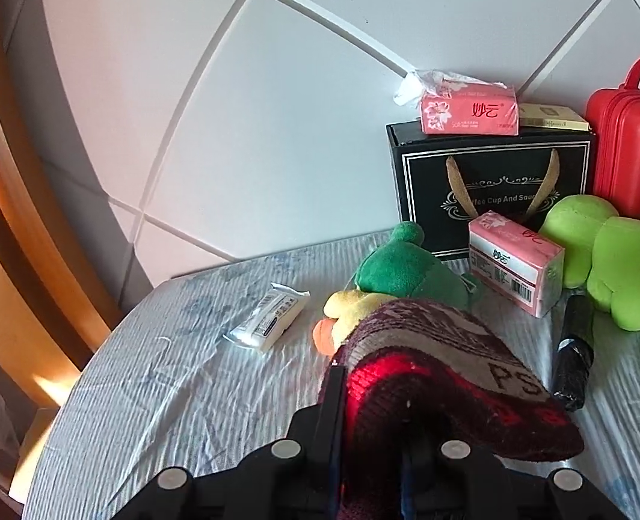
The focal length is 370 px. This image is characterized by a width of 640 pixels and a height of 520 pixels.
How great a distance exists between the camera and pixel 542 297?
13.97 inches

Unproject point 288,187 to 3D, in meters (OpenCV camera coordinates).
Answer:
(-0.052, -0.116, 0.583)

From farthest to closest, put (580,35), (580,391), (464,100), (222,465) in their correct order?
1. (580,35)
2. (464,100)
3. (222,465)
4. (580,391)

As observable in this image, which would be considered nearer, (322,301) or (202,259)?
(322,301)

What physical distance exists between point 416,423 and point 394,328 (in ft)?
0.152

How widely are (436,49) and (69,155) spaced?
0.628 meters

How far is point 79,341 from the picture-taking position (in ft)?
2.029

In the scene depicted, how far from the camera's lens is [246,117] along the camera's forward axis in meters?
0.520

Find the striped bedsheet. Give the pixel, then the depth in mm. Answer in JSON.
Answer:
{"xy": [138, 418], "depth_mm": 407}

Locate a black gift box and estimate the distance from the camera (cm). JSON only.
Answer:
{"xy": [488, 177], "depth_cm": 42.8}

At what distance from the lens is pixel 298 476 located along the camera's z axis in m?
0.072

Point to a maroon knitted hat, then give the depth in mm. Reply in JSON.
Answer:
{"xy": [427, 394], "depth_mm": 91}

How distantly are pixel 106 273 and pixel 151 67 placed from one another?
0.414m

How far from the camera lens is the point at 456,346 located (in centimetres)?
13.5

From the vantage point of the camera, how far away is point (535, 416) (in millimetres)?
120

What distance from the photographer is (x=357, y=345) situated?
119 mm

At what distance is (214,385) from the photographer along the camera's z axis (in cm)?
42.7

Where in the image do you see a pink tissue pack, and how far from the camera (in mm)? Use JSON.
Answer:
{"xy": [513, 261], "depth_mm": 366}

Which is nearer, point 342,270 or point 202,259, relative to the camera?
point 342,270

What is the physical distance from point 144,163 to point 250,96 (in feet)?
0.691

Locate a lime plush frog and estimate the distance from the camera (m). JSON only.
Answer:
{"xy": [620, 261], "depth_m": 0.303}

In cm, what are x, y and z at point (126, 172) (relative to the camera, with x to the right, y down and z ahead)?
(-33.4, -15.1, 55.9)

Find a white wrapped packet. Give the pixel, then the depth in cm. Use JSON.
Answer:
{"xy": [269, 318], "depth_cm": 46.8}
